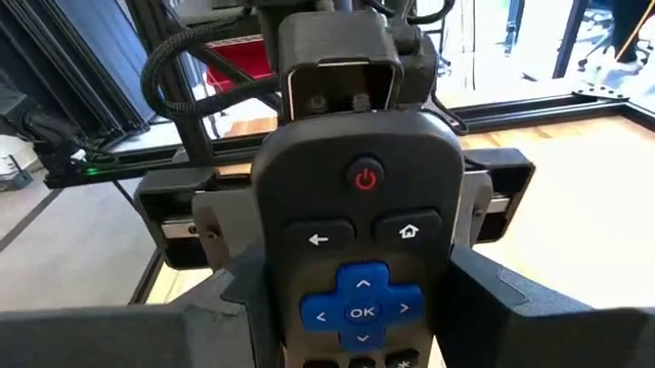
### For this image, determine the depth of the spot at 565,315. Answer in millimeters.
About 47 mm.

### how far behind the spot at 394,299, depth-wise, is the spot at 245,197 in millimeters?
About 57 mm.

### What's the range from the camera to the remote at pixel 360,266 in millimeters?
Maybe 73 mm.

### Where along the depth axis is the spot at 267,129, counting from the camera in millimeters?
The spot at 267,129 sits about 675 mm away.

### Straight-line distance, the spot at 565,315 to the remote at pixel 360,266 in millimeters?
roughly 37 mm

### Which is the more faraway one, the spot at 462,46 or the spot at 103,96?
The spot at 462,46 is further away.

